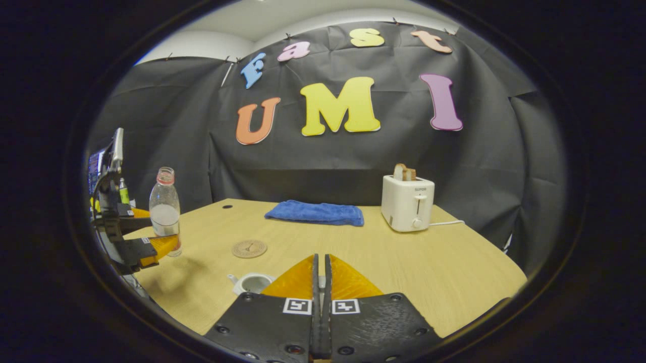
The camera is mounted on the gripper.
Which is farther away in this picture, the spot at pixel (x=283, y=154) or the spot at pixel (x=307, y=239)?
[A] the spot at pixel (x=307, y=239)
[B] the spot at pixel (x=283, y=154)
Answer: [B]
Is the distance from the camera to the spot at pixel (x=360, y=206) greater than the distance to the spot at pixel (x=279, y=267)?
[A] Yes
[B] No
Answer: [A]
Find the distance between the spot at pixel (x=358, y=175) and the camera.
[A] 65.5 centimetres
[B] 132.8 centimetres
[C] 269.0 centimetres
Answer: [A]
How much distance separates the camera from the spot at pixel (x=365, y=130)?
[A] 61.3 centimetres
[B] 100.2 centimetres
Answer: [A]
Guess how far the spot at pixel (x=458, y=150) is from the lens.
[A] 10.3 centimetres
[B] 28.2 centimetres
[C] 17.0 centimetres
[D] 46.6 centimetres
Answer: [D]
Between the spot at pixel (x=358, y=175) and the spot at pixel (x=279, y=267), what's the distance?
[A] 34.5 centimetres
[B] 49.9 centimetres
[C] 72.3 centimetres
Answer: [B]
